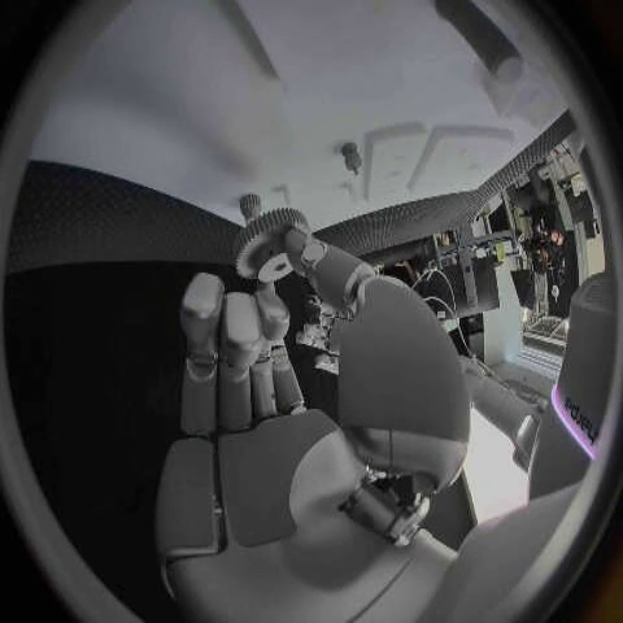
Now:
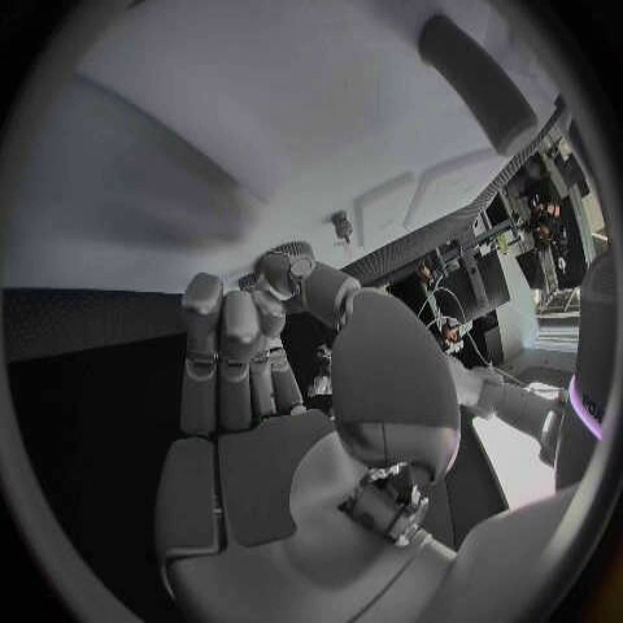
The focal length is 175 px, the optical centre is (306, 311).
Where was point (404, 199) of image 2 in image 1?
[413, 150]
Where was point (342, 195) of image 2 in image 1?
[353, 127]
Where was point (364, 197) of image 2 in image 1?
[375, 135]
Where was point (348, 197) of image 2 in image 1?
[359, 131]
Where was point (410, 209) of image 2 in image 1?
[417, 167]
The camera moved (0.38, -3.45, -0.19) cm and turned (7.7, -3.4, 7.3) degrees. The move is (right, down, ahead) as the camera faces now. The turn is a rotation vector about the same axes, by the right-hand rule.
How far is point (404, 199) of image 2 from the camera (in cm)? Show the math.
In image 1: (413, 150)
Lens distortion: too large to triangulate
Depth: about 12.9 cm
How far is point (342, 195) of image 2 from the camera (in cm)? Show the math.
In image 1: (353, 127)
Lens distortion: too large to triangulate
Depth: about 11.3 cm
